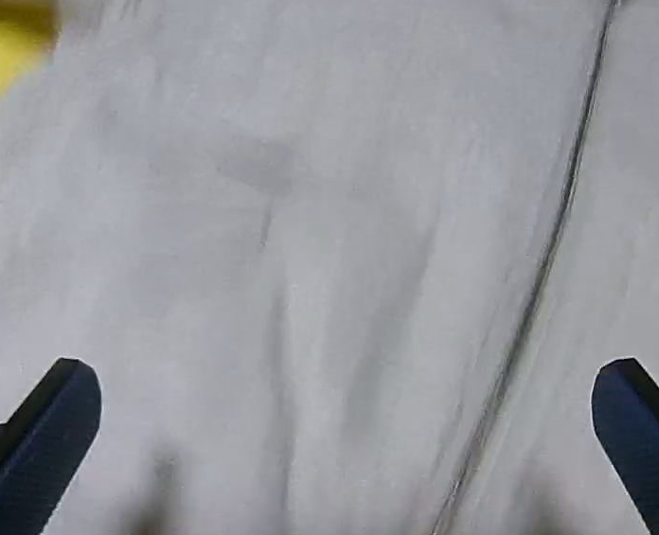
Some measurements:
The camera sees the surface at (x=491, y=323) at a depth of 9.0 inches.
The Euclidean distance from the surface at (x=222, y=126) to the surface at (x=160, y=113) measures 1.4 inches.
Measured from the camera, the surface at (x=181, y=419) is 7.7 inches away.
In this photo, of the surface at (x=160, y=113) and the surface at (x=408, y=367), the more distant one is the surface at (x=160, y=113).
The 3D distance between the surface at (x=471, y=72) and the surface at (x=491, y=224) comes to 5.0 inches.
